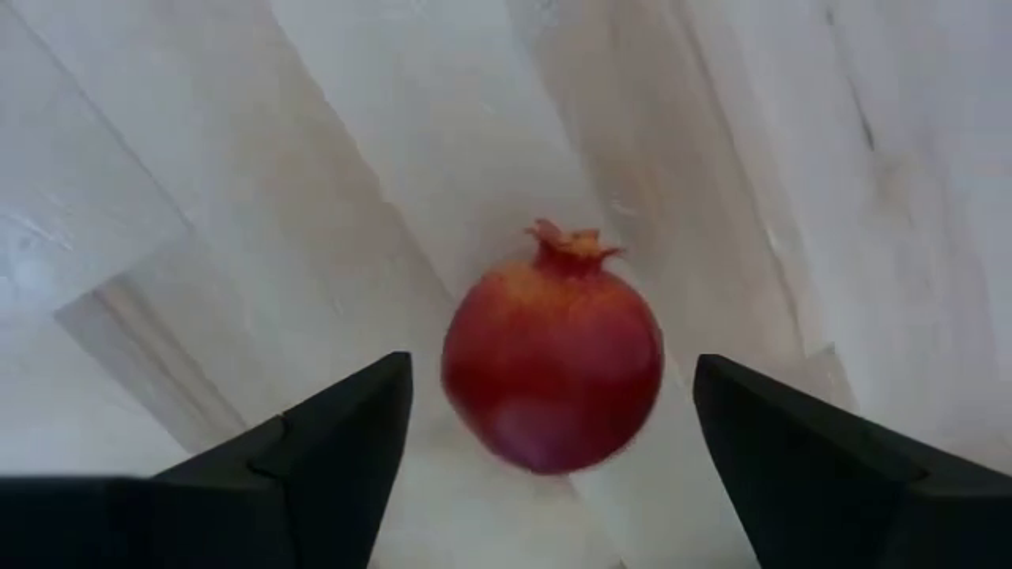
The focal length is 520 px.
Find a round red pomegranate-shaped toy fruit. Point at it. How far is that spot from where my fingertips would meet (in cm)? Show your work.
Where the fingertips would meet: at (557, 376), depth ≈ 10.9 cm
Round red pomegranate-shaped toy fruit: at (554, 348), depth ≈ 9.6 cm
Ahead = object depth - fingertip depth = 9.6 - 10.9 = -1.3 cm
Right of the fingertips ≈ -0.2 cm
Down from the fingertips ≈ -0.7 cm
Straight-line distance = sqrt(ahead^2 + right^2 + down^2) = sqrt((-1.3)^2 + (-0.2)^2 + (-0.7)^2) = 1.5 cm
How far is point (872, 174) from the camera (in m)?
0.132
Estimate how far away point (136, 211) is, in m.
0.119
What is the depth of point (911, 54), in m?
0.122
